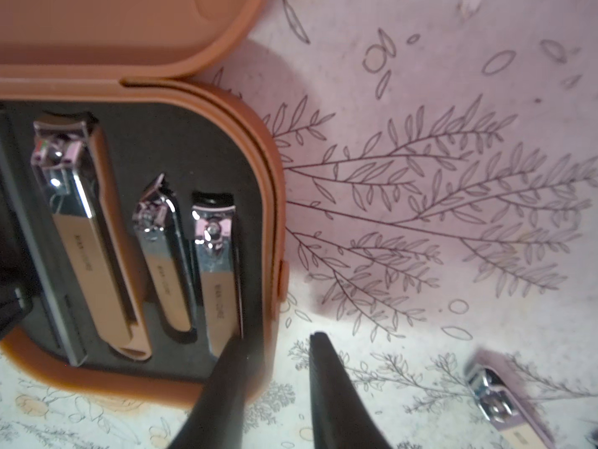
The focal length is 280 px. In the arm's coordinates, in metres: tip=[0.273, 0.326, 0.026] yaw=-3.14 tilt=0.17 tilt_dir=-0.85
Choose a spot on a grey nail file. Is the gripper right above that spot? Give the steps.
Grey nail file: pixel (50, 261)
Going straight down, the gripper lands at: (278, 352)
Error right in the image: about -0.077 m
Error up in the image: about 0.027 m
Image right, in the arm's axes = (cos(yaw), sin(yaw)) = (cos(-3.14), sin(-3.14)) = (-1.000, -0.002)
Image up, in the arm's axes = (-sin(yaw), cos(yaw)) = (0.002, -1.000)
Move = error right * image right + error up * image up = -0.077 * (-1.000, -0.002) + 0.027 * (0.002, -1.000) = (0.077, -0.027) m
Goal = tip + move = (0.273, 0.326) + (0.077, -0.027) = (0.350, 0.299) m
Length of the move = sqrt(0.077^2 + (-0.027)^2) = 0.082 m
Lined up (within 0.02 m)? 0.082 >= 0.02, so no
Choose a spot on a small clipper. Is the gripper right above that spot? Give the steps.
Small clipper: pixel (215, 250)
Going straight down, the gripper lands at: (278, 352)
Error right in the image: about -0.019 m
Error up in the image: about 0.036 m
Image right, in the arm's axes = (cos(yaw), sin(yaw)) = (cos(-3.14), sin(-3.14)) = (-1.000, -0.002)
Image up, in the arm's axes = (-sin(yaw), cos(yaw)) = (0.002, -1.000)
Move = error right * image right + error up * image up = -0.019 * (-1.000, -0.002) + 0.036 * (0.002, -1.000) = (0.019, -0.036) m
Goal = tip + move = (0.273, 0.326) + (0.019, -0.036) = (0.292, 0.290) m
Length of the move = sqrt(0.019^2 + (-0.036)^2) = 0.041 m
Lined up (within 0.02 m)? 0.041 >= 0.02, so no
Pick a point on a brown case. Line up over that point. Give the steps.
Brown case: pixel (78, 23)
Going straight down, the gripper lands at: (278, 352)
Error right in the image: about -0.054 m
Error up in the image: about 0.094 m
Image right, in the arm's axes = (cos(yaw), sin(yaw)) = (cos(-3.14), sin(-3.14)) = (-1.000, -0.002)
Image up, in the arm's axes = (-sin(yaw), cos(yaw)) = (0.002, -1.000)
Move = error right * image right + error up * image up = -0.054 * (-1.000, -0.002) + 0.094 * (0.002, -1.000) = (0.054, -0.094) m
Goal = tip + move = (0.273, 0.326) + (0.054, -0.094) = (0.327, 0.232) m
Length of the move = sqrt(0.054^2 + (-0.094)^2) = 0.108 m
Lined up before moving (within 0.02 m)? 0.108 >= 0.02, so no
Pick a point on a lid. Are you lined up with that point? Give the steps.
Lid: pixel (22, 11)
Going straight down, the gripper lands at: (278, 352)
Error right in the image: about -0.069 m
Error up in the image: about 0.096 m
Image right, in the arm's axes = (cos(yaw), sin(yaw)) = (cos(-3.14), sin(-3.14)) = (-1.000, -0.002)
Image up, in the arm's axes = (-sin(yaw), cos(yaw)) = (0.002, -1.000)
Move = error right * image right + error up * image up = -0.069 * (-1.000, -0.002) + 0.096 * (0.002, -1.000) = (0.069, -0.096) m
Goal = tip + move = (0.273, 0.326) + (0.069, -0.096) = (0.342, 0.230) m
Length of the move = sqrt(0.069^2 + (-0.096)^2) = 0.118 m
Lined up (within 0.02 m)? 0.118 >= 0.02, so no
